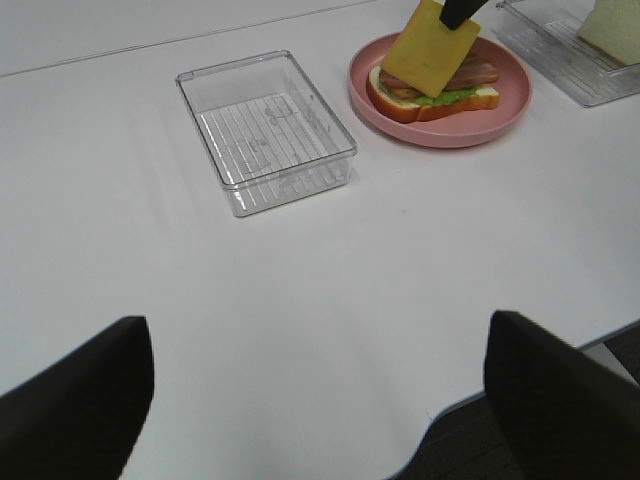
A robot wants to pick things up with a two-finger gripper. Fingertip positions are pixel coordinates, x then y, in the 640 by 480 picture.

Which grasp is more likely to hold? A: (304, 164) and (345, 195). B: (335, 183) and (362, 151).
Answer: A

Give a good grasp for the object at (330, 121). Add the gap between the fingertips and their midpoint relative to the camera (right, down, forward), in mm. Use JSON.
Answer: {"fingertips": [[199, 177], [227, 167]], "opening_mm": 30, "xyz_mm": [-104, -45, 489]}

